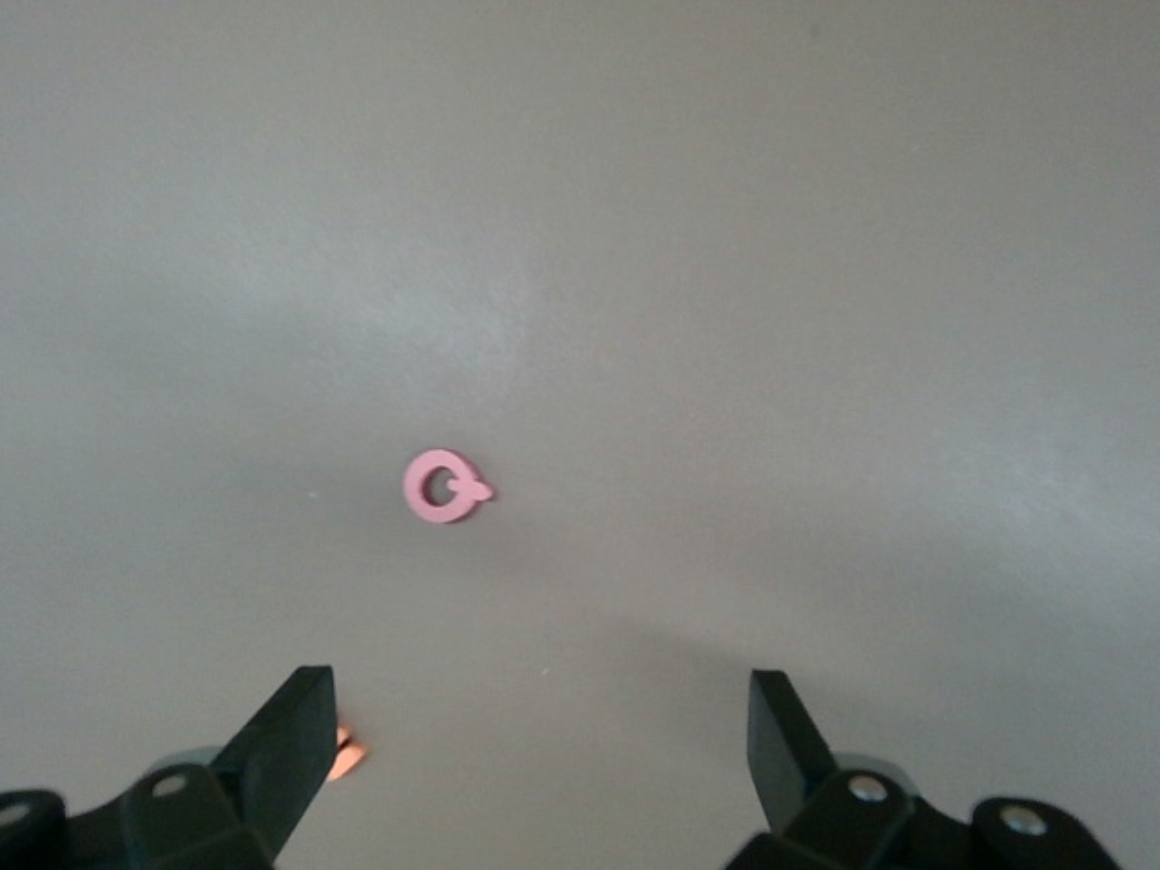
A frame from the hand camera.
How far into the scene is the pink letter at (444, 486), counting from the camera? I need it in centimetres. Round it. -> 32
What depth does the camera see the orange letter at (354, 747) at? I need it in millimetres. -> 327
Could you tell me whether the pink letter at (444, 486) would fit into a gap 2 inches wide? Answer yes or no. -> yes
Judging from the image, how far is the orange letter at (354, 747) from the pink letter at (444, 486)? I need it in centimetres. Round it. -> 13
